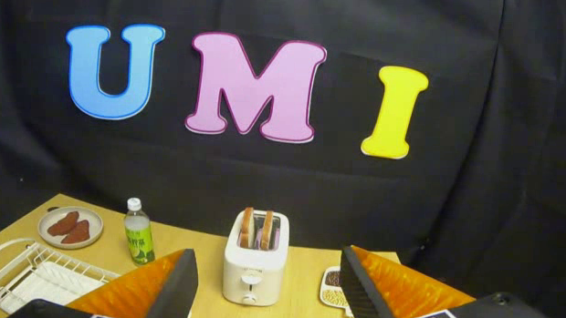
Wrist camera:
Query: What's the range from the camera to the spot at pixel (172, 194)? Tell me briefly.
Result: It's about 85.5 centimeters away.
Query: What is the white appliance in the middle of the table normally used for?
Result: It is normally used for toasting slices of bread.
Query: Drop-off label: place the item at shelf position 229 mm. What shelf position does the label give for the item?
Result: The label gives a shelf position of 229 mm.
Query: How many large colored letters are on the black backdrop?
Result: There are three large letters on the backdrop.
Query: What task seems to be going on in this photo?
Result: The gripper seems to be set up for a food-handling task at the table, perhaps making toast.
